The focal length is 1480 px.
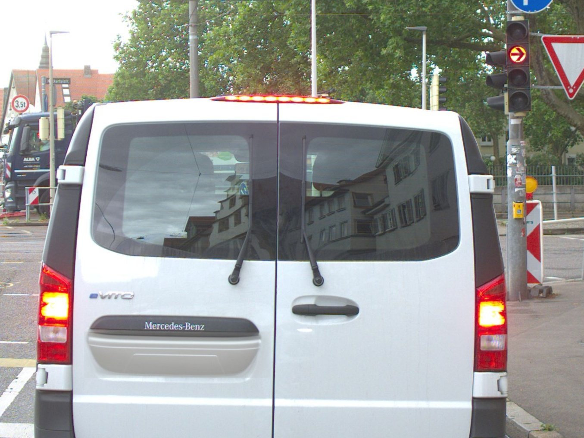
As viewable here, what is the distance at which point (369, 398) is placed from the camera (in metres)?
5.46

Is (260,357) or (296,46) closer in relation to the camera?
(260,357)

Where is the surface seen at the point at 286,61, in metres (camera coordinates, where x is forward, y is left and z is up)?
(48.59, 0.17, 5.16)

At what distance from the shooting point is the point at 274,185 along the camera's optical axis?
5.51 meters

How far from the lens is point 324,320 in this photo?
213 inches

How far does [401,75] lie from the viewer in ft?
173

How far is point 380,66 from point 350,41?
19.6 feet

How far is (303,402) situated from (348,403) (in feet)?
0.54

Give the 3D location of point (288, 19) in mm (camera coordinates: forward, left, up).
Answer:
(48545, 101, 6506)

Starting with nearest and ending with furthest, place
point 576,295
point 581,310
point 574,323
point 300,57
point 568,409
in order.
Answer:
point 568,409 → point 574,323 → point 581,310 → point 576,295 → point 300,57

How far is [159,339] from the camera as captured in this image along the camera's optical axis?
540 cm

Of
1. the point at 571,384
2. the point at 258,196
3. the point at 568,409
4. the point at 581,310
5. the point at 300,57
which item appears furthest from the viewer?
the point at 300,57

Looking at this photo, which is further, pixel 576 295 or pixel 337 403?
pixel 576 295

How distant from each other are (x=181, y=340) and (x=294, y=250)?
531mm

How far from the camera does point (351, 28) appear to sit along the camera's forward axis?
147ft

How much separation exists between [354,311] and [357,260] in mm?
203

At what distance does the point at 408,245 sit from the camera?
18.0ft

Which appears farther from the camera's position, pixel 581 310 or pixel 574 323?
pixel 581 310

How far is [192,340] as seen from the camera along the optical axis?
17.8 ft

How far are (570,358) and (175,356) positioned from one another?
757 cm

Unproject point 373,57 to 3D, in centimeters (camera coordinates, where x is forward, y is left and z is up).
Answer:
(5461, -302, 593)

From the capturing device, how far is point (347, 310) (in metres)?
5.45

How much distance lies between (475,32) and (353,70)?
507cm
